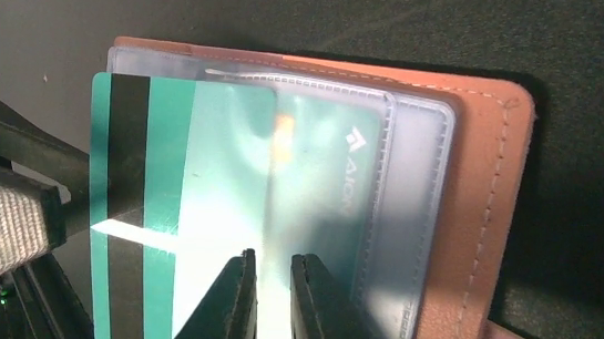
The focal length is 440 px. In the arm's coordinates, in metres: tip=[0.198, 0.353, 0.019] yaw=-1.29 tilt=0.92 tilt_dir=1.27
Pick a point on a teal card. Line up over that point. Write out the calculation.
Teal card: at (162, 194)
Going straight down, the gripper lands at: (295, 272)
Gap right in the image: about -0.037 m
Gap up in the image: about 0.015 m
Image right, in the arm's axes = (cos(yaw), sin(yaw)) = (cos(-1.29), sin(-1.29)) = (0.277, -0.961)
Image up, in the arm's axes = (-sin(yaw), cos(yaw)) = (0.961, 0.277)
Move = gap right * image right + gap up * image up = -0.037 * (0.277, -0.961) + 0.015 * (0.961, 0.277) = (0.004, 0.040) m
Target = tip + move = (0.198, 0.353) + (0.004, 0.040) = (0.202, 0.393) m
Length of the move = sqrt(0.004^2 + 0.040^2) = 0.040 m
Lined up already (within 0.02 m)? 0.040 >= 0.02, so no
